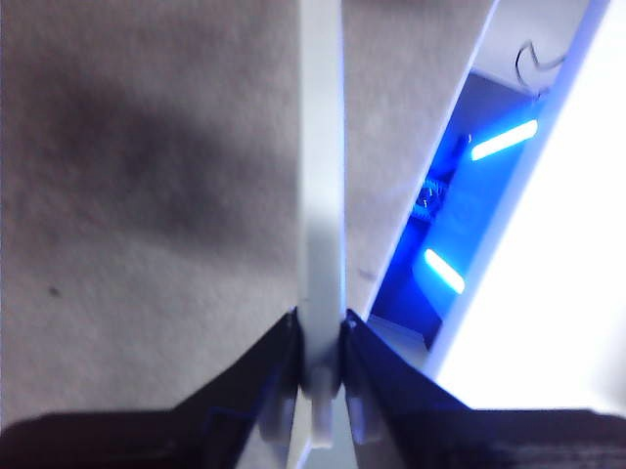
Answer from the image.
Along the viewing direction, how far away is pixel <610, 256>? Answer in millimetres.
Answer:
The camera is 236 millimetres from pixel <610, 256>.
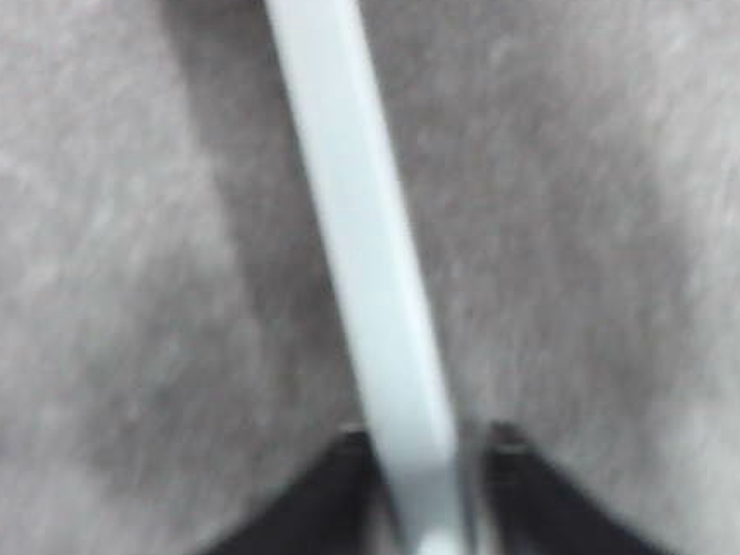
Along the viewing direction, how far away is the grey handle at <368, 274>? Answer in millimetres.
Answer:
The camera is 114 millimetres from the grey handle at <368, 274>.
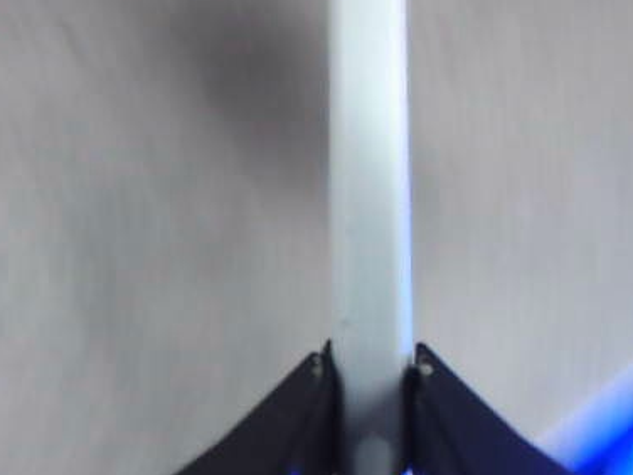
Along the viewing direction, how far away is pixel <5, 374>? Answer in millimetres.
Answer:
The camera is 319 millimetres from pixel <5, 374>.
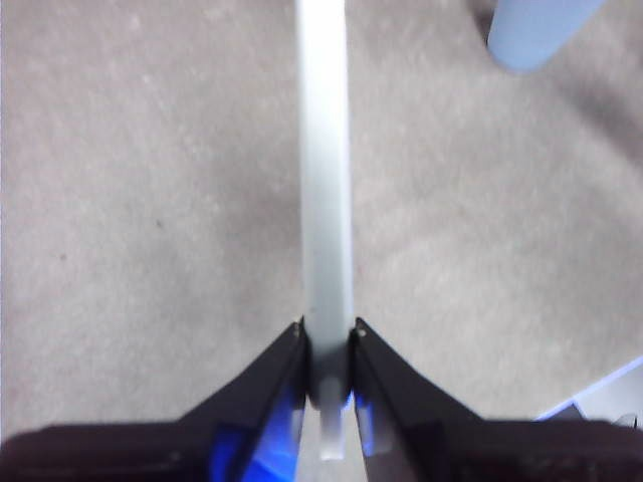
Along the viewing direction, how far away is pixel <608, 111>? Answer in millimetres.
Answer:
The camera is 388 millimetres from pixel <608, 111>.
